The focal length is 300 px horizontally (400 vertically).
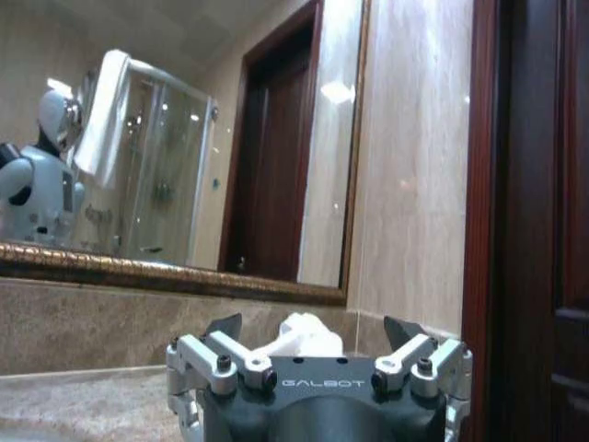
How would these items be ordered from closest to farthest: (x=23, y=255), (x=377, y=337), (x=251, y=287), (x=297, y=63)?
(x=23, y=255) < (x=251, y=287) < (x=377, y=337) < (x=297, y=63)

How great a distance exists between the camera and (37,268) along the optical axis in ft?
1.654

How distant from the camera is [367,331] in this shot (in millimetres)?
1036

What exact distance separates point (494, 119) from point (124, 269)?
98.3cm

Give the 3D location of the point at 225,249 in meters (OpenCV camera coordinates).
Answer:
(-0.445, 0.118, 1.812)

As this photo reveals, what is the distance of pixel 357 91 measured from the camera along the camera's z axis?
1086 millimetres

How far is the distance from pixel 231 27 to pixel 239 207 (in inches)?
40.05

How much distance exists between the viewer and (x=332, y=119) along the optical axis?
1.339 m

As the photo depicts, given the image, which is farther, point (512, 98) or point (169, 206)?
point (169, 206)

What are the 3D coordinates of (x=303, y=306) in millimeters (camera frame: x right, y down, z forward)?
(12, 186, 894)

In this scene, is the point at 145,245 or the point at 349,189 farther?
the point at 145,245

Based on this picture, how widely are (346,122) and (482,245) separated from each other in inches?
25.46

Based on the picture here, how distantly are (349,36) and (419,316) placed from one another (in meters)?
0.931

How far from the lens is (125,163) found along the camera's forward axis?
2134 mm

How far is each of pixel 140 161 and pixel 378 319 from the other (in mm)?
1960

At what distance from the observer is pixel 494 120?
33.44 inches

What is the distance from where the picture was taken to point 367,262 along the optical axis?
1100mm

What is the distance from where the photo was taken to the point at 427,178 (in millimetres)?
988

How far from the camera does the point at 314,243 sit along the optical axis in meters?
1.295

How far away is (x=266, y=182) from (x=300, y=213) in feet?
1.496

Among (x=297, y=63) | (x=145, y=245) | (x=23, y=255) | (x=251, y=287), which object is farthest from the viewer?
(x=145, y=245)

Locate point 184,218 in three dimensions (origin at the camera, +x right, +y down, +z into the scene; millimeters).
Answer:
(-879, -25, 2285)

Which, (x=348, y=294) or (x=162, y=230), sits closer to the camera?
(x=348, y=294)
